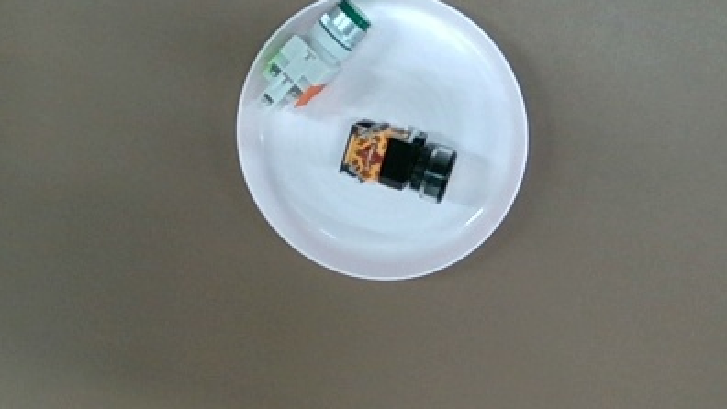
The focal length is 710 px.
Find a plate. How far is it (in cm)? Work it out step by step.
Location: (426, 70)
Opposite edges: (237, 133), (527, 133)
Size in pixels = 527 - 237 = 290 px
Actual size ~ 18.3 cm
Distance = focal length * actual size / size in pixels = 710 * 18.3 / 290 = 44.8 cm
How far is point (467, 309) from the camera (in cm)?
47.8
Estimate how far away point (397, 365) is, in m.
0.49
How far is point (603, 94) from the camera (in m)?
0.43
